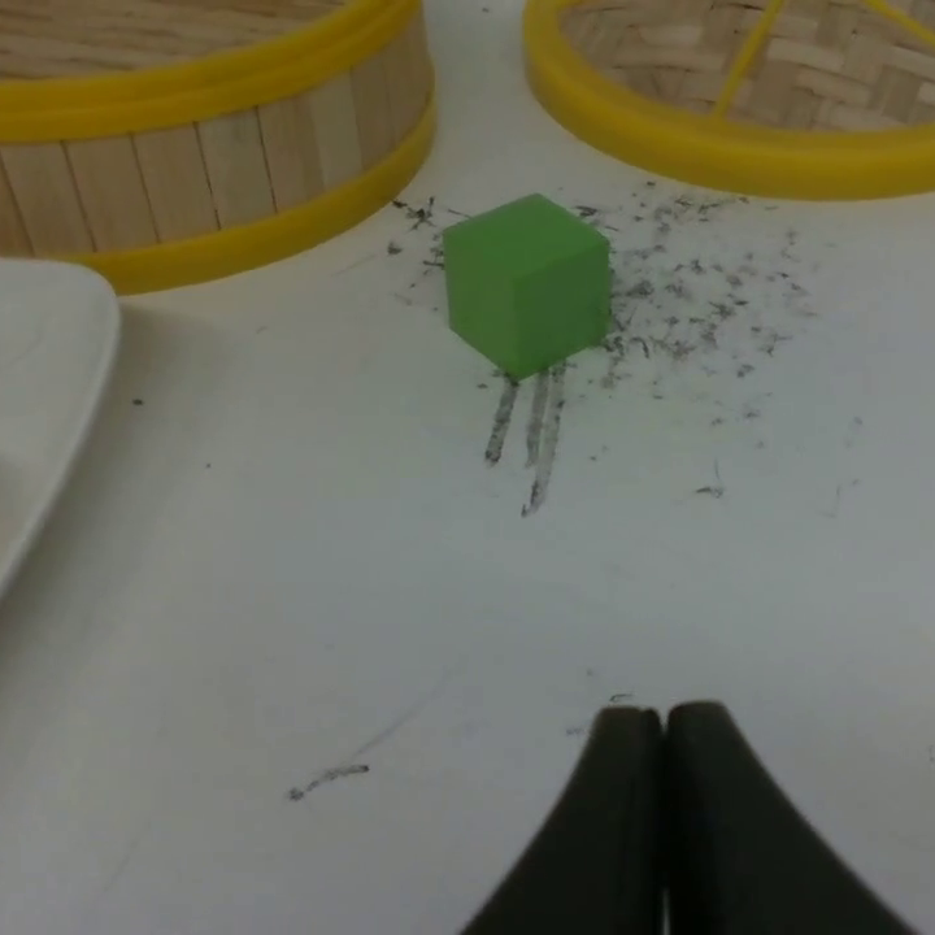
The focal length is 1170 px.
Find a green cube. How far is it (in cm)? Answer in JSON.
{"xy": [526, 255], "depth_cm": 32.0}
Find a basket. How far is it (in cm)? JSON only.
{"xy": [797, 99], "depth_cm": 42.1}
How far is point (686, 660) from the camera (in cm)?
26.3
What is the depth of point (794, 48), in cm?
43.7
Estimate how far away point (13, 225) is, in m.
0.339
